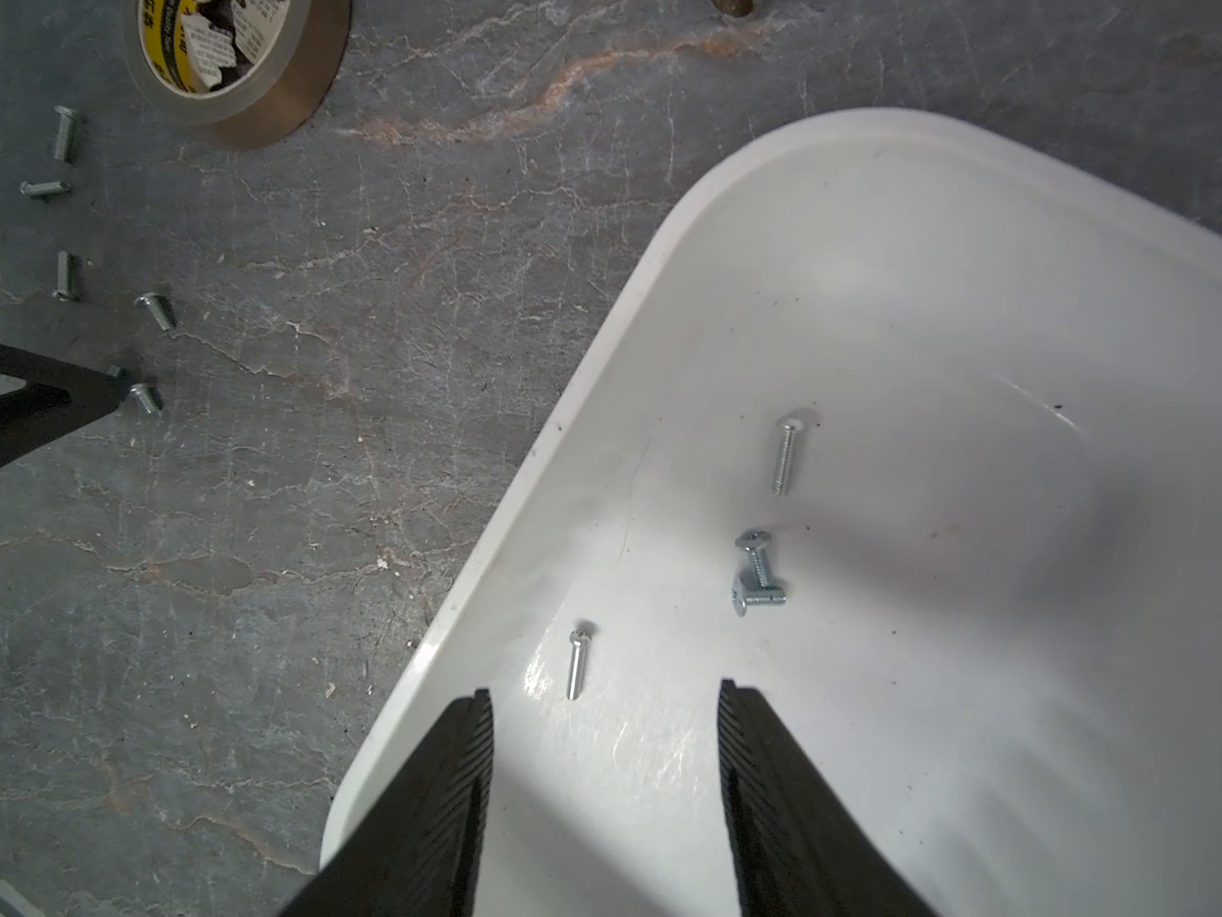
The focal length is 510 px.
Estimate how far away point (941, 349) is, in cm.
15.9
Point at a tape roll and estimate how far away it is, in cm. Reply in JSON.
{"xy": [241, 103], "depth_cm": 20.7}
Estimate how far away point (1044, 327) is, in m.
0.134
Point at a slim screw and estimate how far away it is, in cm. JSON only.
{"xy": [37, 189], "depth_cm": 25.6}
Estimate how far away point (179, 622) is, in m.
0.229
